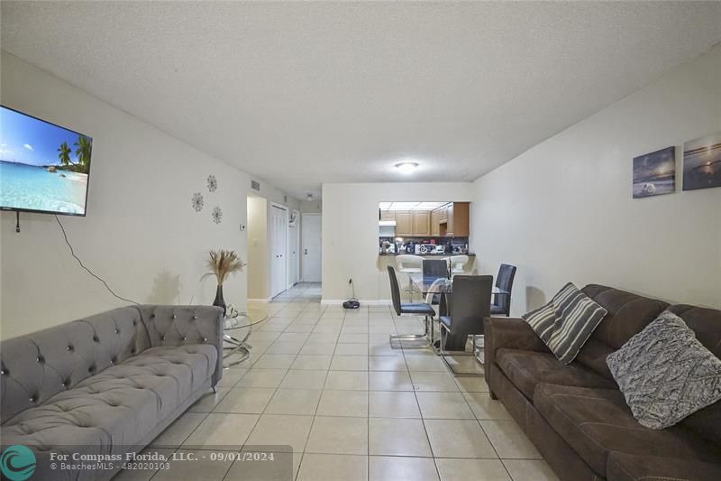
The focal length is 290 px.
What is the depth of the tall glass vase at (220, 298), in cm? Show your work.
Edge pixels: (218, 284), (224, 317)
Actual span ≈ 34.0 cm
Span in pixels = √((224 − 218)² + (317 − 284)²) = 34 px
Depth = focal length × actual span ÷ span in pixels = 290 × 34.0 ÷ 34 = 290.0 cm
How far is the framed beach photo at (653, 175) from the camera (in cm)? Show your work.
Edge pixels: (653, 151), (653, 196)
Actual span ≈ 31.2 cm
Span in pixels = 196 − 151 = 45 px
Depth = focal length × actual span ÷ span in pixels = 290 × 31.2 ÷ 45 = 201.1 cm
